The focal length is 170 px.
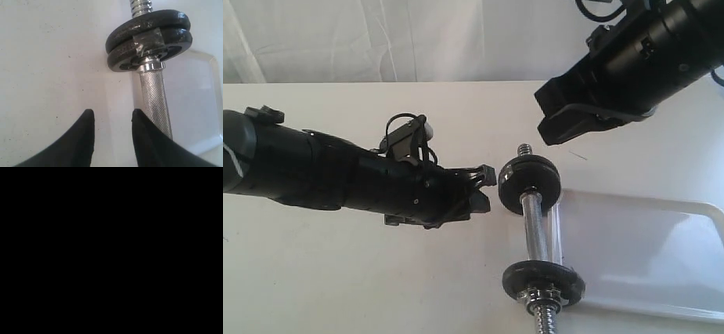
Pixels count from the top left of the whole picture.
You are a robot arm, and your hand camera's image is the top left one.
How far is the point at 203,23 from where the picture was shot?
45.0cm

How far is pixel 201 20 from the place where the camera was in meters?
0.45

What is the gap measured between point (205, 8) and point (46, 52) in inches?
18.84

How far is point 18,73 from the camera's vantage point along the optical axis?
0.494 ft

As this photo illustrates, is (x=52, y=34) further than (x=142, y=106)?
No

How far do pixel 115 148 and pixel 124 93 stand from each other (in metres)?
0.07

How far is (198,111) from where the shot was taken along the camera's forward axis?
34.2 centimetres

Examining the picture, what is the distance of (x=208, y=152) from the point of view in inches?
13.28

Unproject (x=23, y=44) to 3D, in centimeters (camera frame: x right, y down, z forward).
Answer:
(-7.9, -2.8, 15.7)

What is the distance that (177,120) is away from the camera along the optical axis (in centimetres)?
29.0

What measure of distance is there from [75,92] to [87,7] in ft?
0.35

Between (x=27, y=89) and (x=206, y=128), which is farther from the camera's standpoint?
(x=206, y=128)

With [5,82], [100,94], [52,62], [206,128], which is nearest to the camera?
[5,82]

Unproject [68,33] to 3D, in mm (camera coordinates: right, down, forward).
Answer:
(-47, -47, 189)

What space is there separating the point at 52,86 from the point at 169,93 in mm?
199

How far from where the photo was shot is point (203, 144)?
0.33m

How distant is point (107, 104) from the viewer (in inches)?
8.08
